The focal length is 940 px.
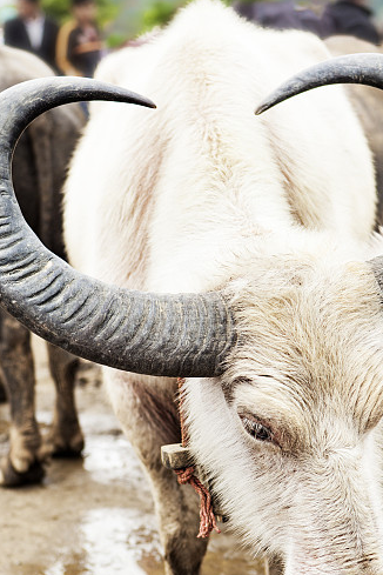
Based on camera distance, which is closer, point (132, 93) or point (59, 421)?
point (132, 93)

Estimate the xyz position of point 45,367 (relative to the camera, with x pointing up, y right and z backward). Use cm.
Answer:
(-61, -111, -718)

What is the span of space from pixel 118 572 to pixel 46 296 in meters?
2.13

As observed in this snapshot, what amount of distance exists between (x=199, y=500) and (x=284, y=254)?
1113mm

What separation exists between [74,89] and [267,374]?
37.7 inches

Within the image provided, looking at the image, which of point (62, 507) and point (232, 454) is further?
point (62, 507)

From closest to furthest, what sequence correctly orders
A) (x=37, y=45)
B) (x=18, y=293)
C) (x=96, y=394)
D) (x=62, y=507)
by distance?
(x=18, y=293) → (x=62, y=507) → (x=96, y=394) → (x=37, y=45)

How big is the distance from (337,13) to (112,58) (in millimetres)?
3493

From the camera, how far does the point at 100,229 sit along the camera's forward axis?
343cm

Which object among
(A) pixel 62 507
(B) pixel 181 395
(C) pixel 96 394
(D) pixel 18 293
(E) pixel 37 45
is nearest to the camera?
(D) pixel 18 293

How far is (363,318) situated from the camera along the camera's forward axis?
2552 millimetres

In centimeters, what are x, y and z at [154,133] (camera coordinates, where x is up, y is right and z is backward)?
(52, -13, -328)

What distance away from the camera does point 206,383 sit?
276cm

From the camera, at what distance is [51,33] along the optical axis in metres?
9.59

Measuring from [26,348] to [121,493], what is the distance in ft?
3.01

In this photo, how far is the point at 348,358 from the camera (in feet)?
8.17

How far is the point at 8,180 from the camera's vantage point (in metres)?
2.59

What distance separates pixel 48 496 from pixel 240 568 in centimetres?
130

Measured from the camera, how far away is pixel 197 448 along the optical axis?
9.33 ft

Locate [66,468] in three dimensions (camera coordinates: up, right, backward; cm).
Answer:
(-104, -72, -538)

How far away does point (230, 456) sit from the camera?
9.01ft

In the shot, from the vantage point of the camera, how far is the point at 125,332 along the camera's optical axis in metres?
2.47

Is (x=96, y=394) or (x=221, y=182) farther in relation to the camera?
(x=96, y=394)
